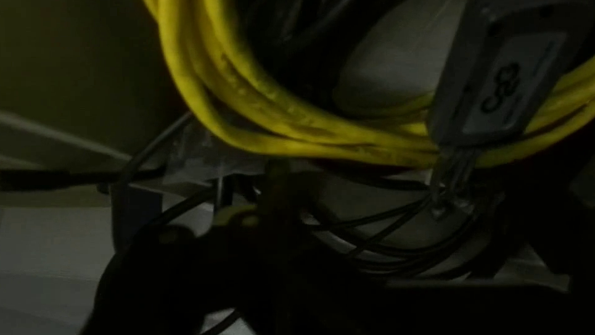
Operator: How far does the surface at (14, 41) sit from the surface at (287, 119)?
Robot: 7.1 cm
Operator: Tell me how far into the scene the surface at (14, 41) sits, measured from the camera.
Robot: 10.7 cm
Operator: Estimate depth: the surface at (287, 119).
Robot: 13.9 cm
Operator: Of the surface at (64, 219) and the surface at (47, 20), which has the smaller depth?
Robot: the surface at (47, 20)
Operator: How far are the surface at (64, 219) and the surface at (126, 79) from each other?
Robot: 23.0 cm
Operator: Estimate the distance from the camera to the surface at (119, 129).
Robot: 15.0 cm
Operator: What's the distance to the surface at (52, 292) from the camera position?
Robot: 33.7 cm
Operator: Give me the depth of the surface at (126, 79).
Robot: 14.9 cm
